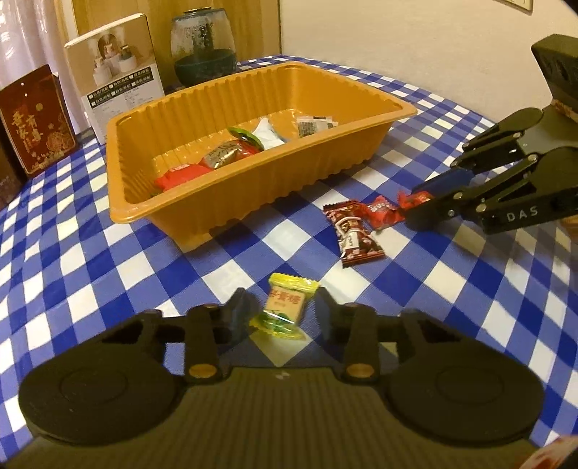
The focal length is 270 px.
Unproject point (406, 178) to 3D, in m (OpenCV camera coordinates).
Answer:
(0.125, -0.050, 0.246)

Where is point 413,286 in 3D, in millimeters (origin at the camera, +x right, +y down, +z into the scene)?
(91, 40, 167)

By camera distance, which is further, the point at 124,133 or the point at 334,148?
the point at 124,133

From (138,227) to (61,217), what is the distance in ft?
0.413

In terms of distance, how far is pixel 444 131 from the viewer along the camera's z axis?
32.3cm

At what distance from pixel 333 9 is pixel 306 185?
52.3cm

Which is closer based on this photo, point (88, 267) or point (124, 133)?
point (88, 267)

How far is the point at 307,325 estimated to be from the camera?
157 mm

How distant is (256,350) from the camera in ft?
0.479

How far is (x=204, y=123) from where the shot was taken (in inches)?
12.27

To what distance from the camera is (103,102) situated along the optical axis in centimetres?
31.3

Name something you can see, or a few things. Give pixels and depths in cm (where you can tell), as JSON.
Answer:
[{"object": "glass jar", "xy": [202, 43]}, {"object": "white box", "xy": [119, 69], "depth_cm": 29.7}, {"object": "yellow-green candy", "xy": [284, 310], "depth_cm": 15.2}, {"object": "red candy packet", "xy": [415, 198], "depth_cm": 19.2}, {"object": "dark brown snack bar", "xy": [352, 231], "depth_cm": 18.6}, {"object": "red box", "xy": [33, 119]}]

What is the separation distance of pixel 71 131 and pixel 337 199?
0.431 metres

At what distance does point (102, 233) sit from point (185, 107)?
0.178 m

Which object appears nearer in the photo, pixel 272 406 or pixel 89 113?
pixel 272 406

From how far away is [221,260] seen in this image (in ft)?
0.634

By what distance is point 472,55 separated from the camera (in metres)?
0.319

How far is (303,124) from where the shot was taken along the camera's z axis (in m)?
0.288
